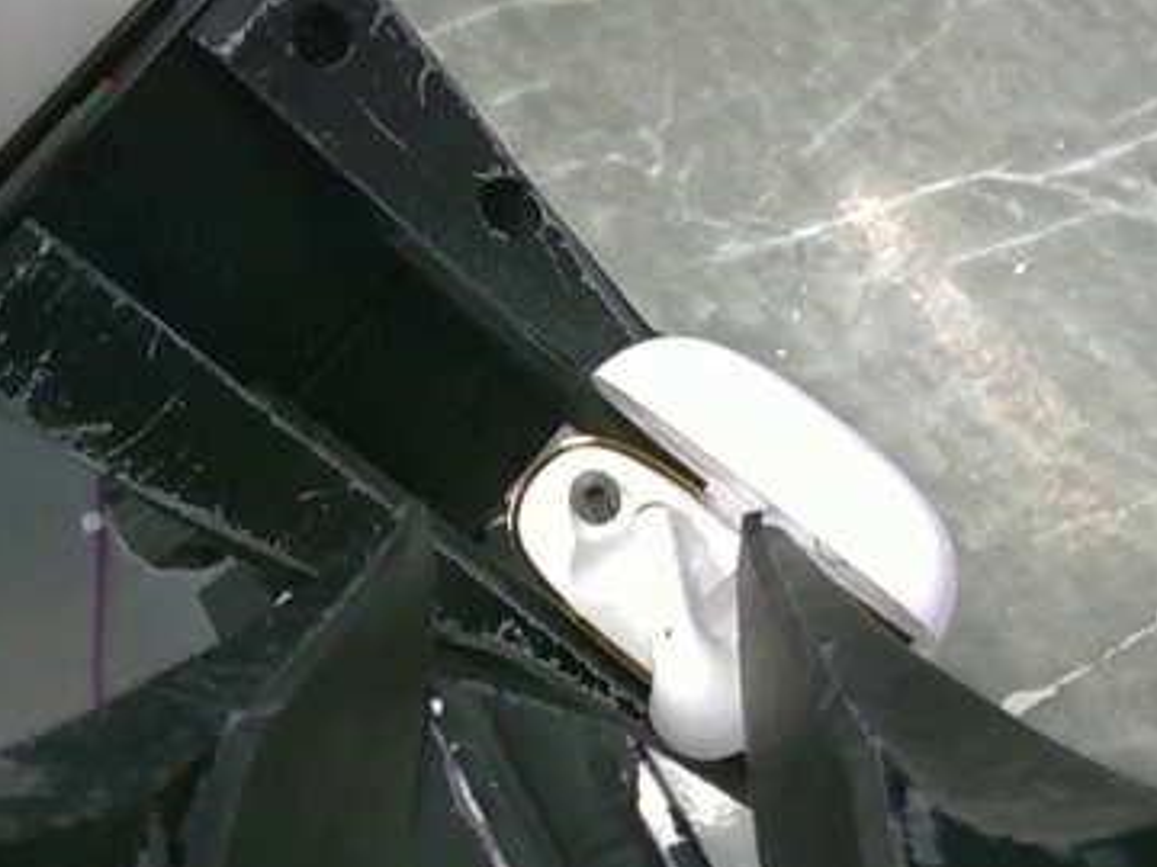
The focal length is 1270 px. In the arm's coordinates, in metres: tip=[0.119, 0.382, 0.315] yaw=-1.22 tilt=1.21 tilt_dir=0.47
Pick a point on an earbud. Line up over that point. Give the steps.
Earbud: at (654, 595)
Spot straight below the gripper: (617, 571)
Offset right in the picture: about 0.005 m
Offset up in the picture: about -0.003 m
Picture right, in the arm's axes = (cos(yaw), sin(yaw)) = (cos(-1.22), sin(-1.22)) = (0.344, -0.939)
Picture up, in the arm's axes = (-sin(yaw), cos(yaw)) = (0.939, 0.344)
Move = offset right * picture right + offset up * picture up = 0.005 * (0.344, -0.939) + (-0.003) * (0.939, 0.344) = (-0.001, -0.006) m
New position = tip + move = (0.119, 0.382) + (-0.001, -0.006) = (0.118, 0.376) m
Distance to move = sqrt((-0.001)^2 + (-0.006)^2) = 0.006 m
Already lined up (within 0.02 m)? 0.006 < 0.02, so yes
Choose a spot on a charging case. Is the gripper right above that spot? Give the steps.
Charging case: at (811, 483)
Spot straight below the gripper: (617, 571)
Offset right in the picture: about 0.027 m
Offset up in the picture: about 0.008 m
Picture right, in the arm's axes = (cos(yaw), sin(yaw)) = (cos(-1.22), sin(-1.22)) = (0.344, -0.939)
Picture up, in the arm's axes = (-sin(yaw), cos(yaw)) = (0.939, 0.344)
Move = offset right * picture right + offset up * picture up = 0.027 * (0.344, -0.939) + 0.008 * (0.939, 0.344) = (0.017, -0.023) m
New position = tip + move = (0.119, 0.382) + (0.017, -0.023) = (0.136, 0.359) m
Distance to move = sqrt(0.017^2 + (-0.023)^2) = 0.029 m
Lined up (within 0.02 m)? 0.029 >= 0.02, so no
